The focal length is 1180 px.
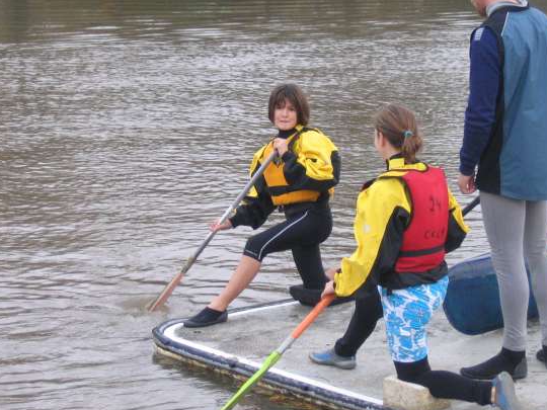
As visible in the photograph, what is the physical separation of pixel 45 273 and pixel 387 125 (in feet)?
11.2

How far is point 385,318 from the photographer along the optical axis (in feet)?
15.9

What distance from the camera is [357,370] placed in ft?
18.0

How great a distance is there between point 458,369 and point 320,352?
0.66 metres

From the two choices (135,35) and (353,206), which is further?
(135,35)

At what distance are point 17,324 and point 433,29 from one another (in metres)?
14.7

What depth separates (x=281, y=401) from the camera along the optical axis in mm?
5430

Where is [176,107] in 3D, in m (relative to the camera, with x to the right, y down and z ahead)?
(-1.09, -1.09, 13.32)

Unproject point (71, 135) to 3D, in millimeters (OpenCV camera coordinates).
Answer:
(-2020, -700, 11881)

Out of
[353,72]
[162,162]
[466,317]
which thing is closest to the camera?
[466,317]

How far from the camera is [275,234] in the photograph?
239 inches

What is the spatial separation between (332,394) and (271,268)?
247 cm

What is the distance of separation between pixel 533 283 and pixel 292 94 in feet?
5.18

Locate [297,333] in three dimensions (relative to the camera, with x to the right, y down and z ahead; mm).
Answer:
(100, 540, 4961)

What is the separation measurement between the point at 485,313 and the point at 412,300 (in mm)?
1039

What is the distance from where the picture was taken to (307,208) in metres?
6.08

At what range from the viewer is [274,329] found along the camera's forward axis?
610 centimetres

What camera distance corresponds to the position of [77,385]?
5740 millimetres

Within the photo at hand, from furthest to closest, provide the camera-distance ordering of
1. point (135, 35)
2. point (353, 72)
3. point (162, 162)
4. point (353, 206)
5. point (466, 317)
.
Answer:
point (135, 35)
point (353, 72)
point (162, 162)
point (353, 206)
point (466, 317)

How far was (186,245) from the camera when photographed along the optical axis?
8087mm

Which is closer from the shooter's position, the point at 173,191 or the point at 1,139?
the point at 173,191

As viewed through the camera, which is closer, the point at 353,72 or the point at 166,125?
the point at 166,125

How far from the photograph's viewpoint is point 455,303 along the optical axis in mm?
5615
